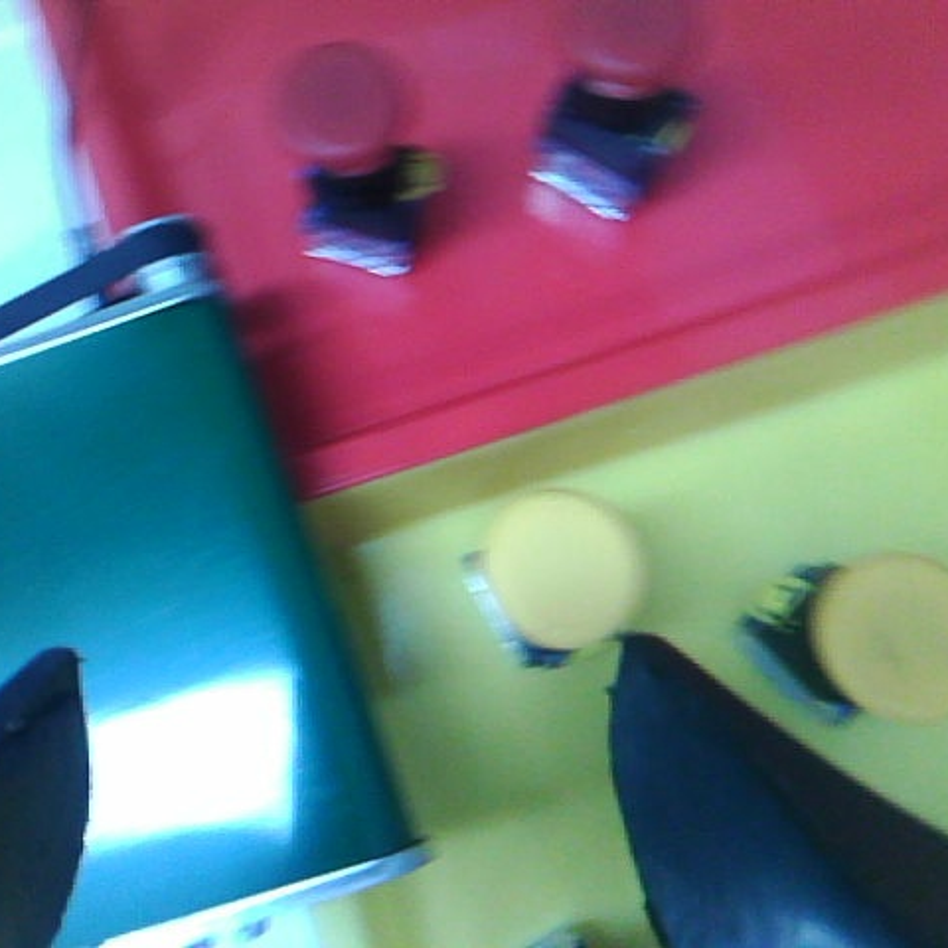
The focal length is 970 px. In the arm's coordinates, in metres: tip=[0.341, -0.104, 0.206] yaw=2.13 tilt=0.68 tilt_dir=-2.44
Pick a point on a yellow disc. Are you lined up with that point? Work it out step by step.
Yellow disc: at (893, 621)
Going straight down, the gripper lands at: (438, 747)
Offset right in the picture ≈ 0.107 m
Offset up in the picture ≈ 0.025 m
Picture right, in the arm's axes = (cos(yaw), sin(yaw)) = (cos(2.13), sin(2.13)) = (-0.531, 0.848)
Picture up, in the arm's axes = (-sin(yaw), cos(yaw)) = (-0.848, -0.531)
Move = offset right × picture right + offset up × picture up = 0.107 × (-0.531, 0.848) + 0.025 × (-0.848, -0.531) = (-0.078, 0.077) m
New position = tip + move = (0.341, -0.104) + (-0.078, 0.077) = (0.263, -0.027) m
Length of the move = √((-0.078)² + 0.077²) = 0.110 m
Lined up (within 0.02 m)? 0.110 ≥ 0.02, so no
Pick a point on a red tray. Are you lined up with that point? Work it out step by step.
Red tray: at (818, 206)
Going straight down, the gripper lands at: (438, 747)
Offset right in the picture ≈ 0.134 m
Offset up in the picture ≈ 0.171 m
Picture right, in the arm's axes = (cos(yaw), sin(yaw)) = (cos(2.13), sin(2.13)) = (-0.531, 0.848)
Picture up, in the arm's axes = (-sin(yaw), cos(yaw)) = (-0.848, -0.531)
Move = offset right × picture right + offset up × picture up = 0.134 × (-0.531, 0.848) + 0.171 × (-0.848, -0.531) = (-0.216, 0.023) m
New position = tip + move = (0.341, -0.104) + (-0.216, 0.023) = (0.125, -0.081) m
Length of the move = √((-0.216)² + 0.023²) = 0.217 m
Lined up (within 0.02 m)? 0.217 ≥ 0.02, so no
